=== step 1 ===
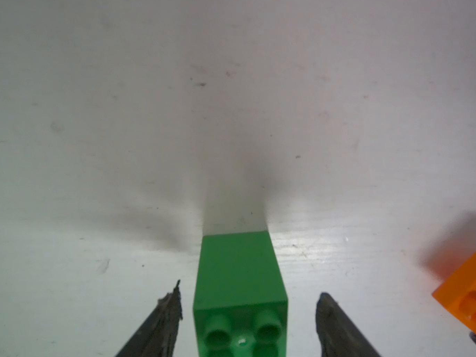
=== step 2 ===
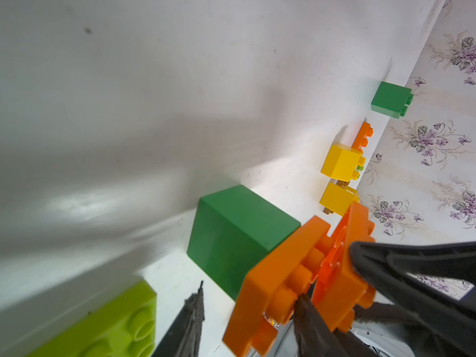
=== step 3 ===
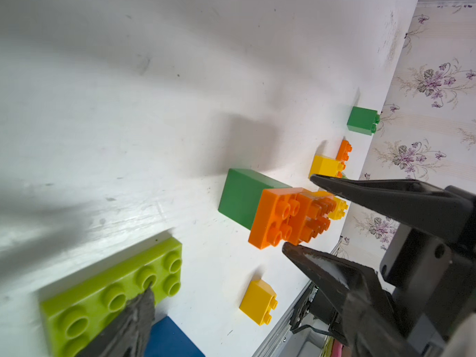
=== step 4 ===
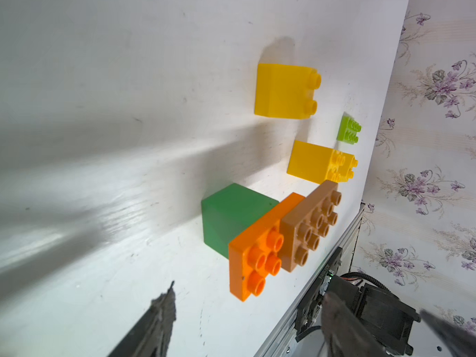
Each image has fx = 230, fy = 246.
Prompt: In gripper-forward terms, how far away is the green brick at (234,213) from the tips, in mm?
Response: 50 mm

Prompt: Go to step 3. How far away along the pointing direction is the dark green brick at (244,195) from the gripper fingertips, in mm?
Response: 76 mm

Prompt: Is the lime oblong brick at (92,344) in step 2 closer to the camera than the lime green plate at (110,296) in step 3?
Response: Yes

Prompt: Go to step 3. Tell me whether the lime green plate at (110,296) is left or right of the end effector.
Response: Left

